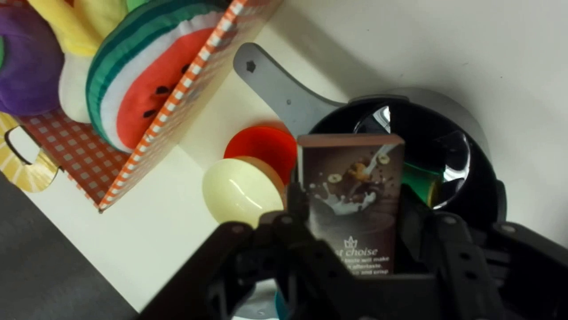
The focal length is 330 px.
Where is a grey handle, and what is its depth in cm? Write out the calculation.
Position in the image: (288, 94)
Edges: (233, 61), (320, 120)
Size in pixels = √((320 - 233)² + (120 - 61)²) = 105 px
True size ≈ 6.8 cm
Depth = focal length · true size / size in pixels = 330 · 6.8 / 105 = 21.4 cm
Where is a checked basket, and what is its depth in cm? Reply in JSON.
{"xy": [159, 118], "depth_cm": 20.0}
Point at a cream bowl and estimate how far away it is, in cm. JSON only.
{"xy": [239, 190], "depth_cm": 28.5}
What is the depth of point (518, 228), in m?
0.12
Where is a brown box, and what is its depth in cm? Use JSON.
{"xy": [351, 177], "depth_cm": 14.8}
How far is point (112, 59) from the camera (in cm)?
18.7
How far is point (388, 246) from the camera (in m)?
0.16
